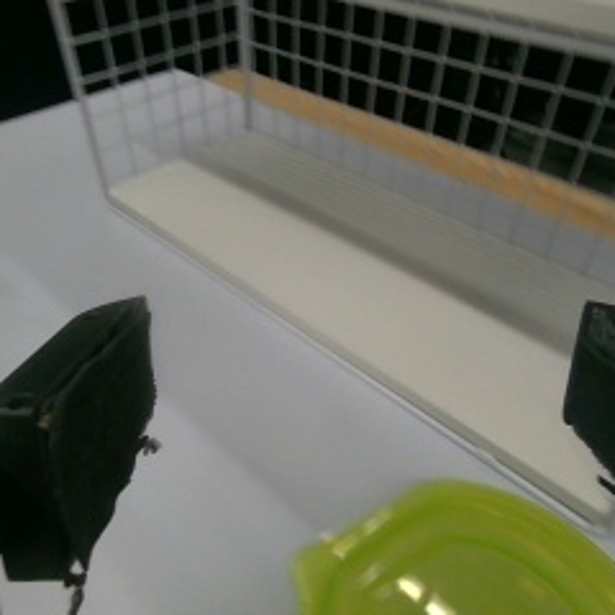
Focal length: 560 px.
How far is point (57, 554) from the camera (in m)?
0.07
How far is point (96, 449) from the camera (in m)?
0.07
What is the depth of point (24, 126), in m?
0.55
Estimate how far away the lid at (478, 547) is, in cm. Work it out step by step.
True span ≈ 12.1 cm
Opposite edges: (308, 547), (598, 547)
Span in pixels = 598 − 308 = 290 px
Distance = focal length × true span ÷ span in pixels = 560 × 12.1 ÷ 290 = 23.4 cm
